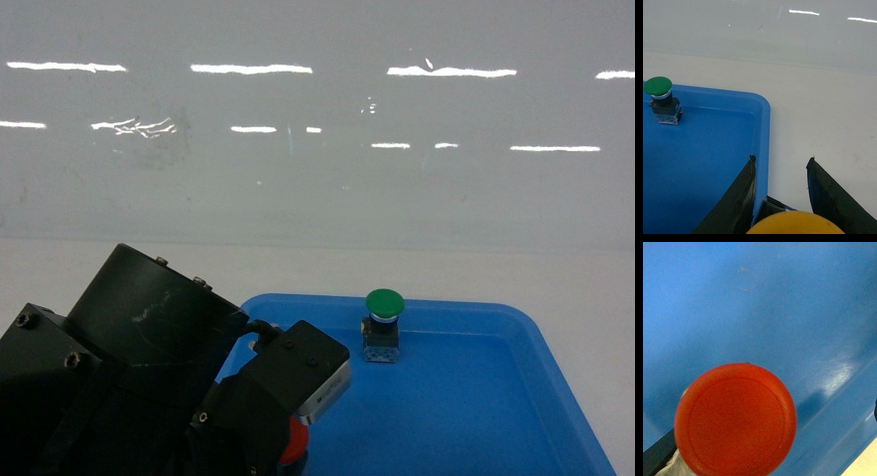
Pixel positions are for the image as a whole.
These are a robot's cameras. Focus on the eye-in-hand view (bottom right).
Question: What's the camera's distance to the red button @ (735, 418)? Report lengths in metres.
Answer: 0.061 m.

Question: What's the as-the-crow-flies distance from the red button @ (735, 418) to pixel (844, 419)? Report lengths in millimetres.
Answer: ~78 mm

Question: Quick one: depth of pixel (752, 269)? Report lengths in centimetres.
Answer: About 14.2 cm.

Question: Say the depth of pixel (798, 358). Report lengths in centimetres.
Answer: 13.5 cm, roughly.

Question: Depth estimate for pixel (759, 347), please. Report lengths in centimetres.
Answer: Around 13.5 cm.

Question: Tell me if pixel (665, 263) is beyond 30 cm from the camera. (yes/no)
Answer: No

